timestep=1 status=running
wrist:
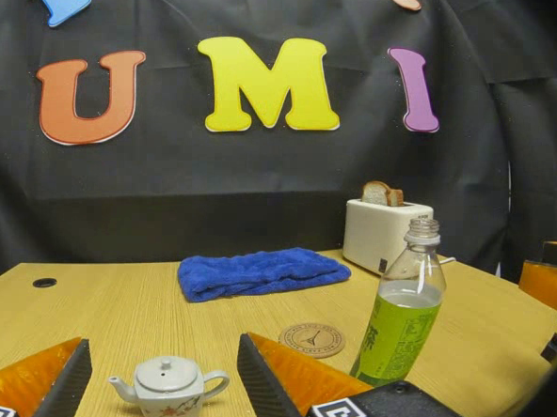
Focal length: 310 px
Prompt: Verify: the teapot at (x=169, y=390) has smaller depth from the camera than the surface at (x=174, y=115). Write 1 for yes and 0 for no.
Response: 1

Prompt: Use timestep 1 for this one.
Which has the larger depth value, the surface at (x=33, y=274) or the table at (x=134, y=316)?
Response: That would be the surface at (x=33, y=274).

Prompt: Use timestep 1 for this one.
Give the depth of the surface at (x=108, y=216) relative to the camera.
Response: 610 mm from the camera.

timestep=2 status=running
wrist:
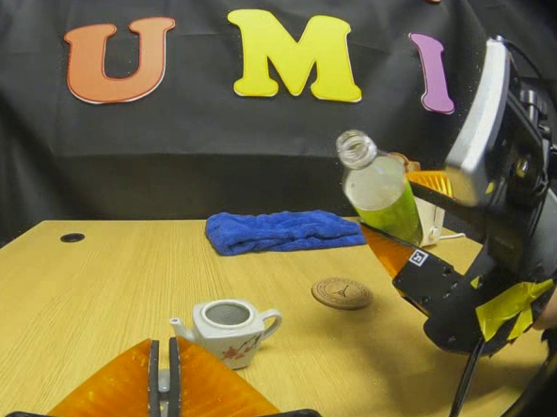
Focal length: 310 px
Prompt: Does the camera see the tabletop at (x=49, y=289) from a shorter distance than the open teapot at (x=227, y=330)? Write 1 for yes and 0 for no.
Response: 0

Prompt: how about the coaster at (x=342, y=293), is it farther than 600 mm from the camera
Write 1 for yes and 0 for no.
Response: 0

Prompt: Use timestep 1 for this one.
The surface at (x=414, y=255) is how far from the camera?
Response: Approximately 219 mm.

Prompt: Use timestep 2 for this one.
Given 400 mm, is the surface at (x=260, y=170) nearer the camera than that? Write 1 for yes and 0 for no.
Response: 0

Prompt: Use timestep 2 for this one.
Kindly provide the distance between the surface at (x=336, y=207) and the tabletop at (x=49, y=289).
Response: Just about 692 mm.

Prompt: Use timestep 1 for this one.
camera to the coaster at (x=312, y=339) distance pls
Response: That's 358 mm.

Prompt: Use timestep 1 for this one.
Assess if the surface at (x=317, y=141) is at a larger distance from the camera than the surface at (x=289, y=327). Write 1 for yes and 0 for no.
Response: 1

